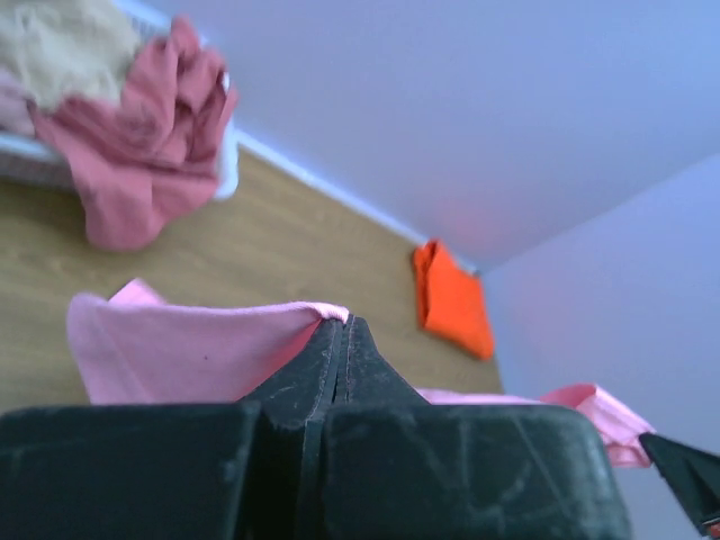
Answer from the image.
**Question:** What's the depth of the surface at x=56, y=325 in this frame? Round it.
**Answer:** 42 cm

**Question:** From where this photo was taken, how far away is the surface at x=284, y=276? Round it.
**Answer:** 66 cm

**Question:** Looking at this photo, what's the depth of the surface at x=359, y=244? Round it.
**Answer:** 82 cm

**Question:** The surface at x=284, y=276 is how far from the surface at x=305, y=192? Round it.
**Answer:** 19 cm

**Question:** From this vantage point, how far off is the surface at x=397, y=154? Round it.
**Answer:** 78 cm

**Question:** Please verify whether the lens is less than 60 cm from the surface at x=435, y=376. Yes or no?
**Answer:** no

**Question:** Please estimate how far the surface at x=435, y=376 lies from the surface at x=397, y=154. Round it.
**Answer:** 41 cm

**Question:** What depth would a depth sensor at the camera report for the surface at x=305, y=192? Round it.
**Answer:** 78 cm

